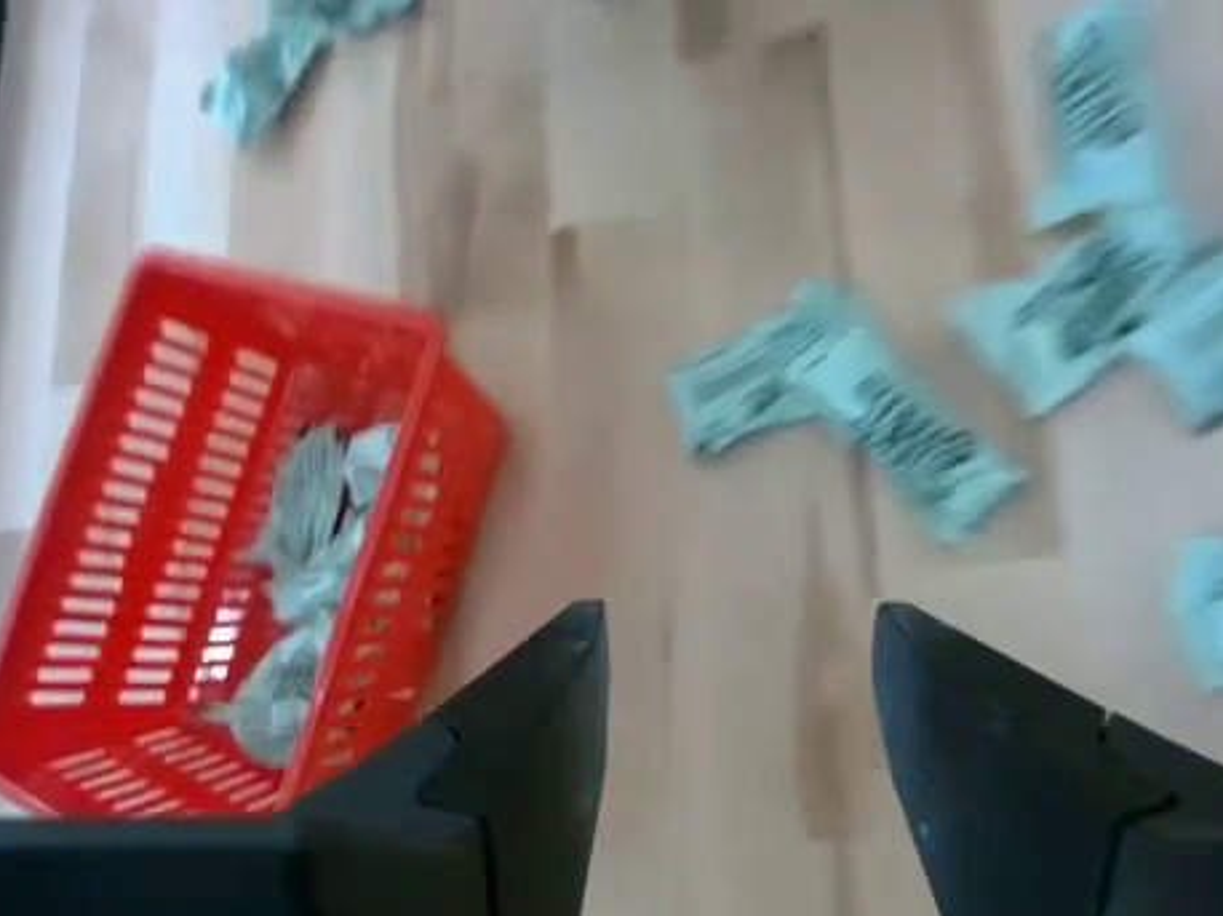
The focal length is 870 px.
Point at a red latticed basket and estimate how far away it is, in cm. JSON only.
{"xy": [204, 575], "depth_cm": 27.6}
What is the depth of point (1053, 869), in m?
0.066
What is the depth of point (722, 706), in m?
0.220
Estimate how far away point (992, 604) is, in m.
0.201
